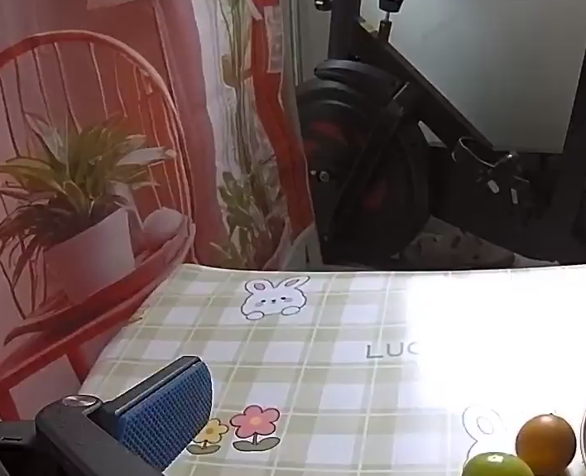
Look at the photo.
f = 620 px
(1) How far does point (79, 14) lie from the point of view of this shot in meters?
Solution: 0.73 m.
(2) Estimate, in the real 3D scene, the distance from point (79, 14) to point (79, 295). [meters]
Solution: 0.36 m.
(3) Less than 3 m between the lens and point (379, 146)? Yes or no?
Solution: Yes.
(4) Can you measure point (275, 60) to point (414, 137) in meters?
Solution: 0.35 m.
(5) What distance separates point (275, 60) from the camera in meters?
Solution: 1.30 m.
